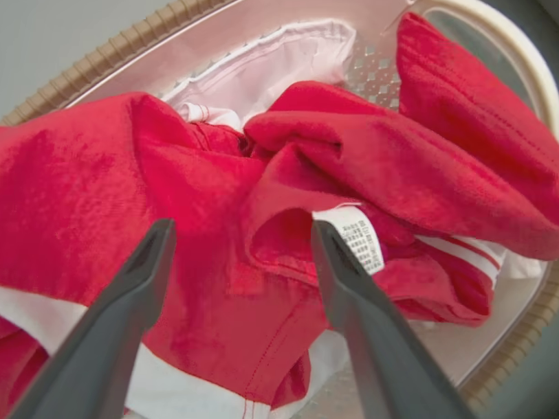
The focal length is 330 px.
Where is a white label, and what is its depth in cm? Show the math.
Position in the image: (361, 234)
Opposite edges: (330, 209), (383, 261)
Size in the image = sqrt((383 - 330)**2 + (261 - 209)**2) = 74 px
Physical size ~ 3.2 cm
Depth = focal length * physical size / size in the image = 330 * 3.2 / 74 = 14.3 cm
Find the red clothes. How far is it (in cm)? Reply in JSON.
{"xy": [69, 194], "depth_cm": 13.1}
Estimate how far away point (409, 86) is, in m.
0.16
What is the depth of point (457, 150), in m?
0.14
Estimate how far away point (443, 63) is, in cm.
15.2
